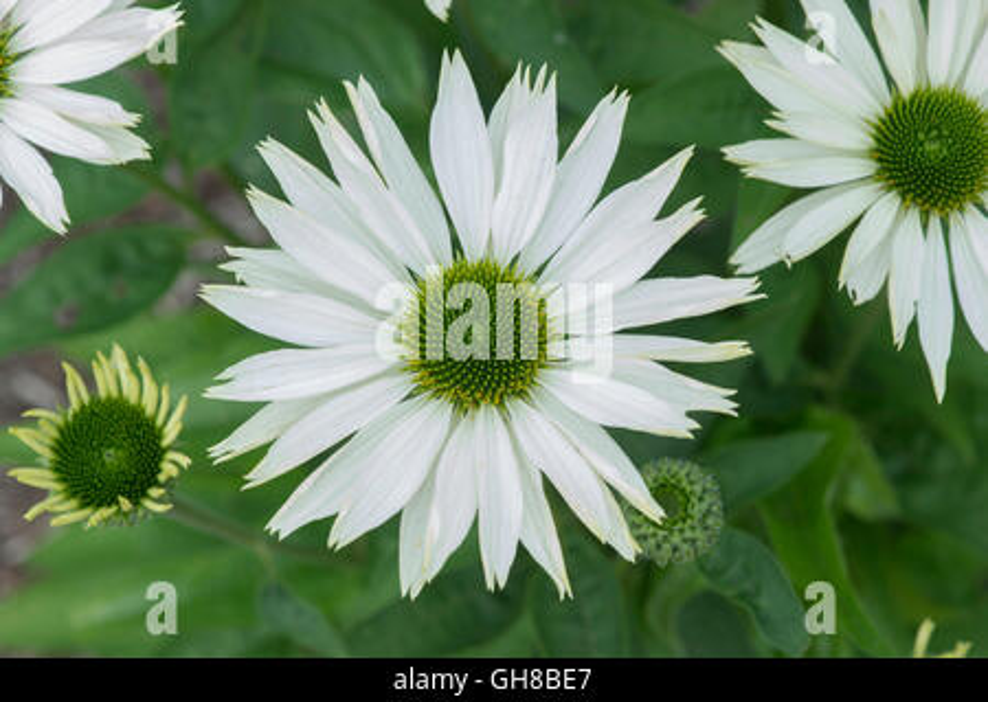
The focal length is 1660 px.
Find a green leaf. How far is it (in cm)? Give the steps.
Location: (820, 531)
Endpoints: (811, 415), (839, 637)
Span in pixels = √((839 - 811)² + (637 - 415)²) = 224 px
True span ≈ 4.6 cm
Depth = focal length · true span / span in pixels = 1660 · 4.6 / 224 = 34.1 cm
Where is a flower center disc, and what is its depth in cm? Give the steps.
Location: (475, 334)
Endpoints: (438, 395), (514, 270)
Span in pixels = √((514 - 438)² + (395 - 270)²) = 146 px
True span ≈ 2.7 cm
Depth = focal length · true span / span in pixels = 1660 · 2.7 / 146 = 30.7 cm
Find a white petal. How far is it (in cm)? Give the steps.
Location: (464, 156)
Endpoints: (453, 55), (475, 257)
Span in pixels = √((475 - 453)² + (257 - 55)²) = 203 px
True span ≈ 3.7 cm
Depth = focal length · true span / span in pixels = 1660 · 3.7 / 203 = 30.3 cm
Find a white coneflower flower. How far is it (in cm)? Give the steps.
Location: (438, 391)
Endpoints: (284, 536), (626, 97)
Span in pixels = √((626 - 284)² + (536 - 97)²) = 556 px
True span ≈ 9.9 cm
Depth = focal length · true span / span in pixels = 1660 · 9.9 / 556 = 29.6 cm
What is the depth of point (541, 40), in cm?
35.0
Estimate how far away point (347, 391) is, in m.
0.296
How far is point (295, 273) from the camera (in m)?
0.296
